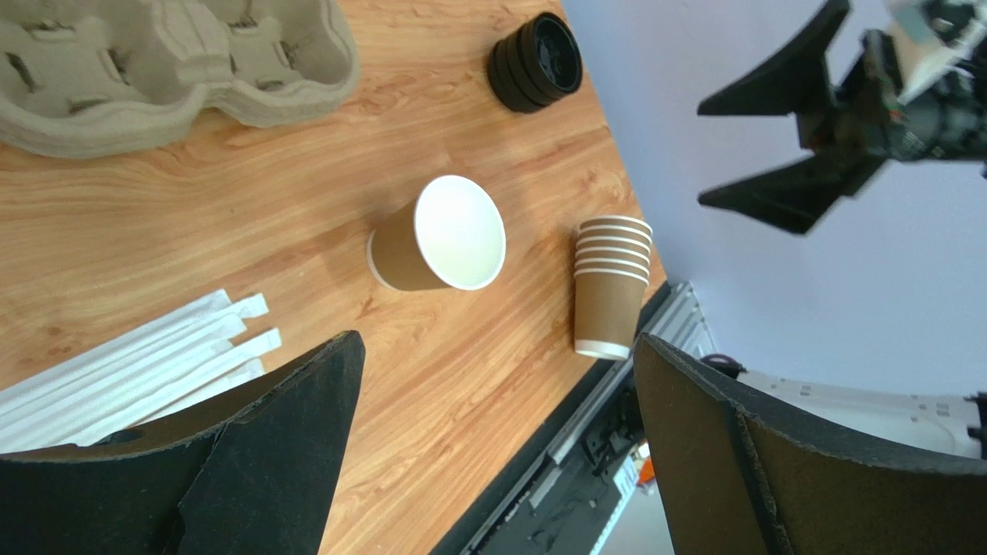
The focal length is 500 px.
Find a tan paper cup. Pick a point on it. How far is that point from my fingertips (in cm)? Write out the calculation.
Where the fingertips would meet: at (498, 346), depth ~ 14.9 cm
Tan paper cup: at (440, 226), depth ~ 43.3 cm
Ahead = object depth - fingertip depth = 43.3 - 14.9 = 28.4 cm
Right of the fingertips ~ -5.1 cm
Down from the fingertips ~ -6.7 cm
Distance = sqrt(ahead**2 + right**2 + down**2) = sqrt(28.4**2 + (-5.1)**2 + (-6.7)**2) = 29.6 cm
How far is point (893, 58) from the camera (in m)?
0.313
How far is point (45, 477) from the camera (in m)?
0.046
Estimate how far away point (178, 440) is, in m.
0.070
